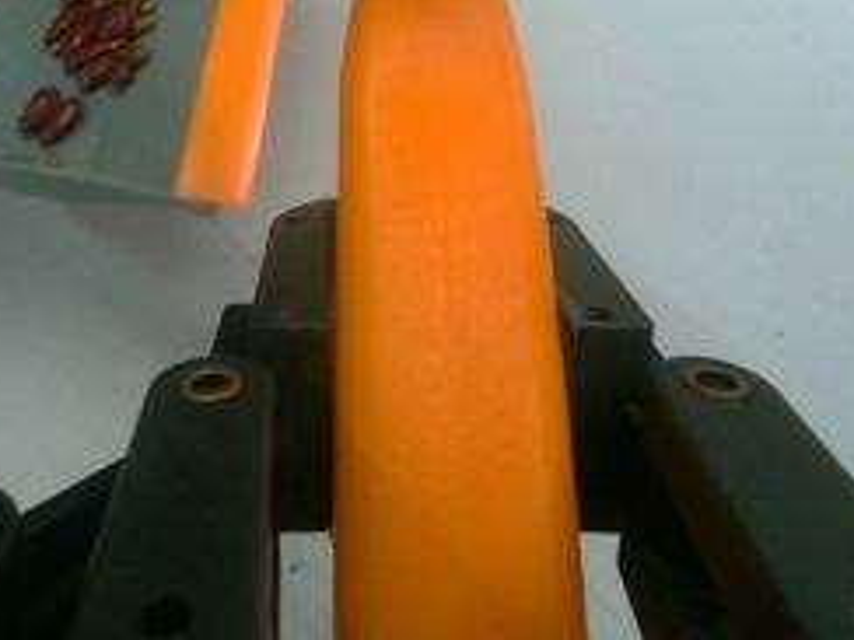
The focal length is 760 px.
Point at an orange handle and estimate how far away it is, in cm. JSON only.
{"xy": [456, 491], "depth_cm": 7.0}
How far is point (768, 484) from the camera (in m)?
0.06
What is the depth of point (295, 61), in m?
0.29
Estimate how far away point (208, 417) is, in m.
0.07
